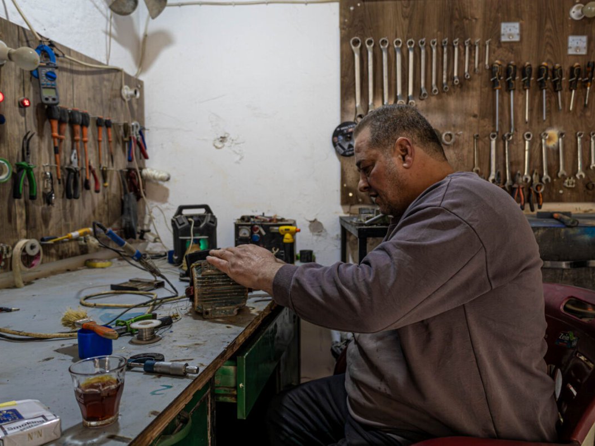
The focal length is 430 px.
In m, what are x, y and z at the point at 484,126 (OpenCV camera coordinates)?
(1.07, -0.55, 2.42)

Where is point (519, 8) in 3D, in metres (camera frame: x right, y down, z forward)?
(1.25, -1.20, 2.37)

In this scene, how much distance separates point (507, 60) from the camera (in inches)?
94.5

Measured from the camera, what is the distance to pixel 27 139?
5.53ft

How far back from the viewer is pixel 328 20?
2446 mm

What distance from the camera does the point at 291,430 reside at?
1276 mm

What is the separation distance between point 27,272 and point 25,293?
0.75 ft

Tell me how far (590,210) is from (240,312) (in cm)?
219

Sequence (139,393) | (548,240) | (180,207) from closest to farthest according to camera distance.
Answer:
(139,393), (548,240), (180,207)

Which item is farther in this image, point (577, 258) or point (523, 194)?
point (523, 194)

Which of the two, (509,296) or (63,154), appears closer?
(509,296)

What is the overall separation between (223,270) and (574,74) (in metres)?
2.32

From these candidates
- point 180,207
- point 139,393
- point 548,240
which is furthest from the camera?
point 180,207

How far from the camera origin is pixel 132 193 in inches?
94.0

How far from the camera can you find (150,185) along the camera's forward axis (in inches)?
102

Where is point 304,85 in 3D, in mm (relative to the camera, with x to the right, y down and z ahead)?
(43, -796, 2478)

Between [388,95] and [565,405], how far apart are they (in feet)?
6.01

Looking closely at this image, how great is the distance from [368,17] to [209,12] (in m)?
0.92

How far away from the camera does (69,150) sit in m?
1.93

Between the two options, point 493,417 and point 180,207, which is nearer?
point 493,417

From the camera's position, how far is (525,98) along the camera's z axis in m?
2.40

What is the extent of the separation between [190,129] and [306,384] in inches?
67.8

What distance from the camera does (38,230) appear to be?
70.1 inches
